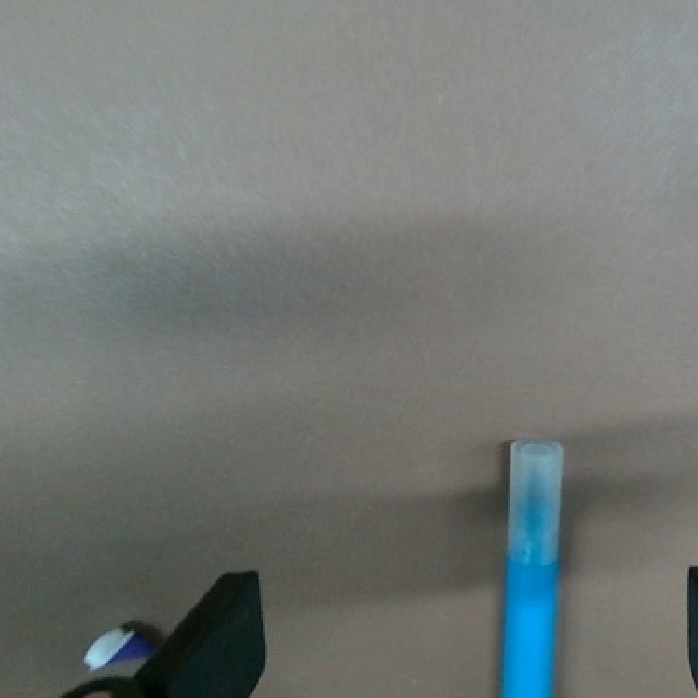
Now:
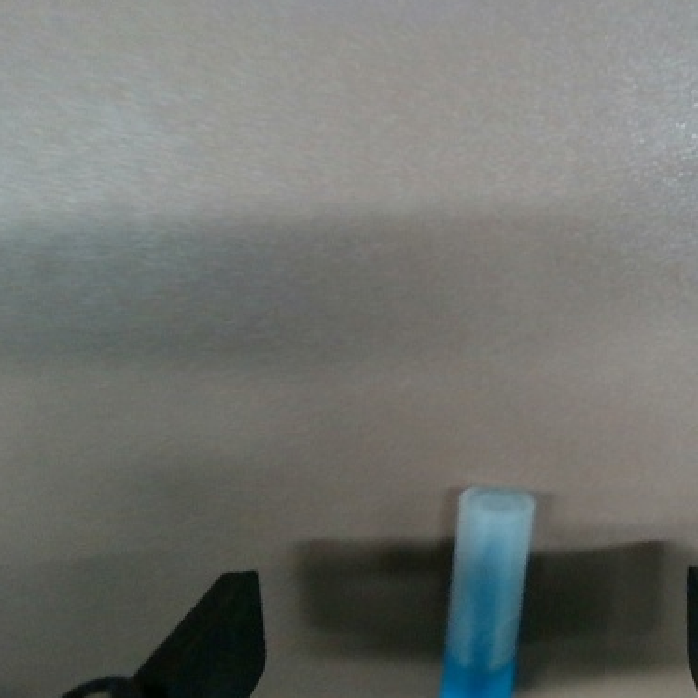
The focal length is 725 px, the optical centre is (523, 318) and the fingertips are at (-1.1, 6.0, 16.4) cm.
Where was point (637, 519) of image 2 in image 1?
[654, 456]
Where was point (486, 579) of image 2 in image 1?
[532, 506]
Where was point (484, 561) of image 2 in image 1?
[529, 493]
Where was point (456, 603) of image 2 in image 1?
[512, 525]
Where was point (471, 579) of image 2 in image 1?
[521, 505]
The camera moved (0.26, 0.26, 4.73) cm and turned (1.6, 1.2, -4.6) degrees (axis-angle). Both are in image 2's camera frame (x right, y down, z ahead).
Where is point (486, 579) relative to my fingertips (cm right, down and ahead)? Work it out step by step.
In image 1: (532, 506)
Lens distortion: small
Corrected for the turn = (532, 506) rotated by (-1.6, -1.2, 4.6) degrees = (501, 527)
Shift in y = 527 − 579 = -52 px
Pixels from centre = 527 − 318 = 209 px
Depth = (focal length × move down − pixels from centre × move ahead) / shift = (725 × 0.26 − 209 × 4.73) / (-52) = (188.5 − 988.57) / (-52) = -800.07 / (-52) = 15.4 cm
Right of the camera = (x − centre x) × depth / focal length = (486 − 523) × 15.4 / 725 = -0.8 cm
Down from the camera = (y − centre y) × depth / focal length = (579 − 318) × 15.4 / 725 = 5.5 cm
Offset = (right, down, depth) − fingertips = (-0.8, 5.5, 15.4) − (-1.1, 6.0, 16.4) = (0.3, -0.5, -1.0) cm
Is that point where the fingertips would close? yes
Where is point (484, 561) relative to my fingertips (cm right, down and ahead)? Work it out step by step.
In image 1: (529, 493)
Lens distortion: small
Corrected for the turn = (529, 493) rotated by (-1.6, -1.2, 4.6) degrees = (499, 514)
Shift in y = 514 − 561 = -47 px
Pixels from centre = 514 − 318 = 196 px
Depth = (focal length × move down − pixels from centre × move ahead) / shift = (725 × 0.26 − 196 × 4.73) / (-47) = (188.5 − 927.08) / (-47) = -738.58 / (-47) = 15.7 cm
Right of the camera = (x − centre x) × depth / focal length = (484 − 523) × 15.7 / 725 = -0.8 cm
Down from the camera = (y − centre y) × depth / focal length = (561 − 318) × 15.7 / 725 = 5.3 cm
Offset = (right, down, depth) − fingertips = (-0.8, 5.3, 15.7) − (-1.1, 6.0, 16.4) = (0.3, -0.7, -0.7) cm
Is that point where the fingertips would close? yes
